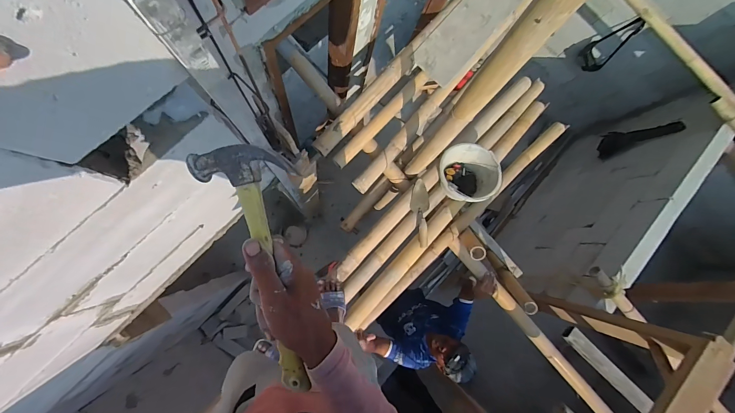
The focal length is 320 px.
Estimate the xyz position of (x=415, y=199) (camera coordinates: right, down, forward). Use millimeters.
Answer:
(205, -31, 1371)

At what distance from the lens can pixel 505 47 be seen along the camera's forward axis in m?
0.62

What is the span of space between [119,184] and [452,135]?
82.7 centimetres

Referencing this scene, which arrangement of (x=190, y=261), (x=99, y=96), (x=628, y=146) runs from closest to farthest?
1. (x=99, y=96)
2. (x=190, y=261)
3. (x=628, y=146)

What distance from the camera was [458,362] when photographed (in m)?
1.49

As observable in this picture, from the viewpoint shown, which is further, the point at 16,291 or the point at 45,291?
the point at 45,291

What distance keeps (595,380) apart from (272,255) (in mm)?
1712

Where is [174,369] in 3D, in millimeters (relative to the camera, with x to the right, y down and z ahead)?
(-1226, 1035, 2021)

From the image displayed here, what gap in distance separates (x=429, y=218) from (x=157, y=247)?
1001mm

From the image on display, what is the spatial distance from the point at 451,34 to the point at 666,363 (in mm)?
1537

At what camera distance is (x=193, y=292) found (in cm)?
197.3

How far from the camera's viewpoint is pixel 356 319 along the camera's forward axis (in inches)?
51.08

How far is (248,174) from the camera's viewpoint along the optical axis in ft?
1.09

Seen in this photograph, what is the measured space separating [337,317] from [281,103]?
935 mm

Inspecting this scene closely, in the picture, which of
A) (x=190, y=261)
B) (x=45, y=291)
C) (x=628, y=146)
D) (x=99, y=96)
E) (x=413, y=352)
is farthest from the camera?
(x=628, y=146)

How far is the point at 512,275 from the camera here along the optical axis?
4.789 ft

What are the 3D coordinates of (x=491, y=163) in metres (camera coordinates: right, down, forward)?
(0.503, -0.174, 1.290)

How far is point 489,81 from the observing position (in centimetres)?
71.3

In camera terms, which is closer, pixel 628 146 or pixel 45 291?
pixel 45 291

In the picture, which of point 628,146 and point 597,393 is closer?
point 597,393

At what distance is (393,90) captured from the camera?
54.94 inches

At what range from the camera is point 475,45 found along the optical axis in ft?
4.54

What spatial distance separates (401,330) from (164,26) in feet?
5.72
